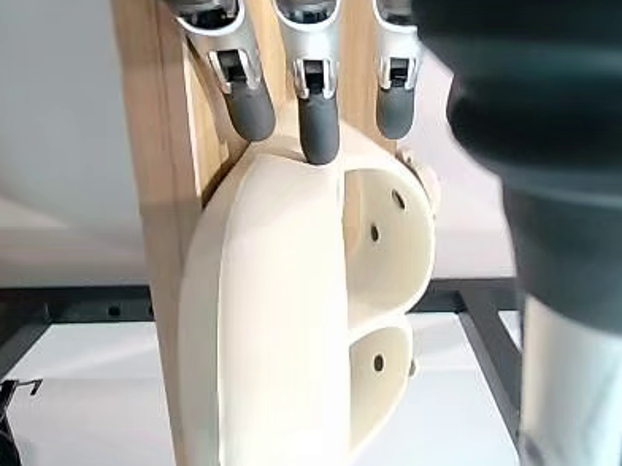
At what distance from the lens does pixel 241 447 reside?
0.117 m

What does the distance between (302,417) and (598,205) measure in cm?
9.2

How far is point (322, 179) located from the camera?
14.5cm

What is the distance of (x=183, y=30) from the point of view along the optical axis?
0.345 feet

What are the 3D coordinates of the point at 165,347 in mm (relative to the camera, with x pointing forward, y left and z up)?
(145, 41, -33)

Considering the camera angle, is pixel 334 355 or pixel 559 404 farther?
pixel 334 355

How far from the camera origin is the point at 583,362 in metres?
0.059

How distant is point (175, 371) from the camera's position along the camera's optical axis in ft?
0.460

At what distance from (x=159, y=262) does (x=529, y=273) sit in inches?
4.33

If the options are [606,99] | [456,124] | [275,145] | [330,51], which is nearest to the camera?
[606,99]

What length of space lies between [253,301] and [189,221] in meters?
0.033

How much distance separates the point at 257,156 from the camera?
5.65 inches

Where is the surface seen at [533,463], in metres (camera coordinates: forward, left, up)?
(0.077, -0.037, -0.038)

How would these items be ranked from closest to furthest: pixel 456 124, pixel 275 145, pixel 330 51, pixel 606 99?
pixel 606 99 → pixel 456 124 → pixel 330 51 → pixel 275 145

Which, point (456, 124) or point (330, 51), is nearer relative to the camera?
point (456, 124)

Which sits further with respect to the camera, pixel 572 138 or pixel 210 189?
pixel 210 189

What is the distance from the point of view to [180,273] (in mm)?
145

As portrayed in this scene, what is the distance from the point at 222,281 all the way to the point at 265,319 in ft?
0.045

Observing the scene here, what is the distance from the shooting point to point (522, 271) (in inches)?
2.46

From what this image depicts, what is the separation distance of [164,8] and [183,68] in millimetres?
14

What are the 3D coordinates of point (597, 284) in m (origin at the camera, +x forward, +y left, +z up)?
(0.052, -0.032, -0.006)

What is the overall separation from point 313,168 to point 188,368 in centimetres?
6.5

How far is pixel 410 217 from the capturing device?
242 mm
